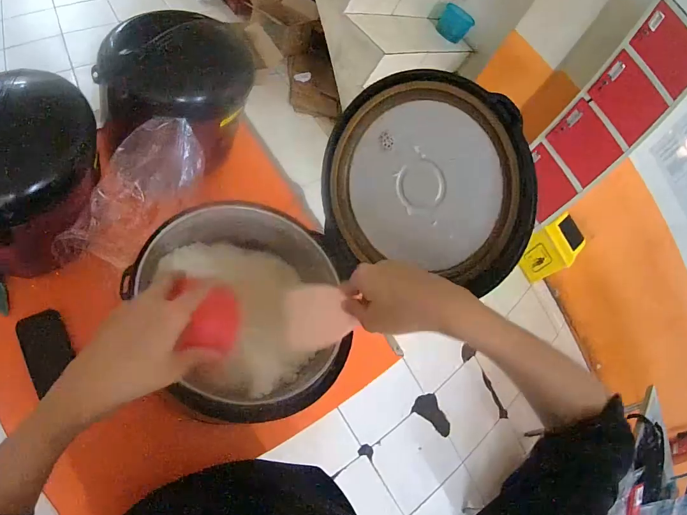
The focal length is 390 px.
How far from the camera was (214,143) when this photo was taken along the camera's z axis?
58.2cm

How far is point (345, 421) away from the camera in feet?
4.789

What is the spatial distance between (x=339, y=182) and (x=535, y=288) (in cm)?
236.1

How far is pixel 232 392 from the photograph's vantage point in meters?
0.393

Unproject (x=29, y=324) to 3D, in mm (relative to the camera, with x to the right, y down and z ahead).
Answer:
(-451, 117, 438)

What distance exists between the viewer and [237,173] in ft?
2.335

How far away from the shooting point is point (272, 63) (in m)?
2.042

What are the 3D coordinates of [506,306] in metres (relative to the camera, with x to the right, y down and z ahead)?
(1.197, 0.372, 2.674)

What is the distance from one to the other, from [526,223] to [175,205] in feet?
1.472

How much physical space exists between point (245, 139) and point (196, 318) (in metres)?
0.547

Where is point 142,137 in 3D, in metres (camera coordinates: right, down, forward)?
(-0.270, -0.163, 0.466)

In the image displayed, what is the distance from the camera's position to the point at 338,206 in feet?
1.619

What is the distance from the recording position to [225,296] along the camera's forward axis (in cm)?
36.1

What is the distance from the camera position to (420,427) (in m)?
1.638

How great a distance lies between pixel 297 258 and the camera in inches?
19.94
